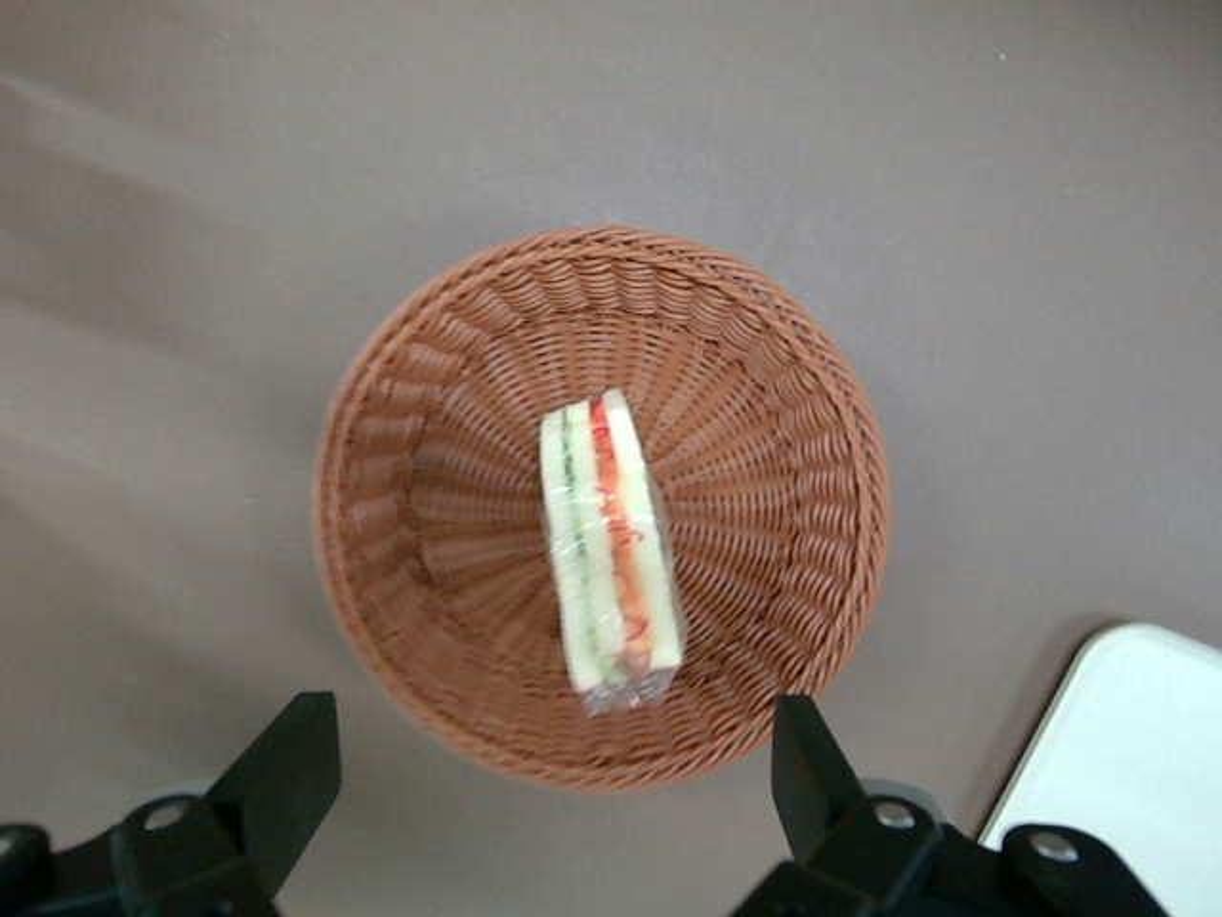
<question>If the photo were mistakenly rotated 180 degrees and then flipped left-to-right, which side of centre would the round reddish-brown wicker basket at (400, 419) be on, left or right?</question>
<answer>Left.</answer>
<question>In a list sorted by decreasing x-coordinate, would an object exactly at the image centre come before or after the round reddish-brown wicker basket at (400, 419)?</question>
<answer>Before.</answer>
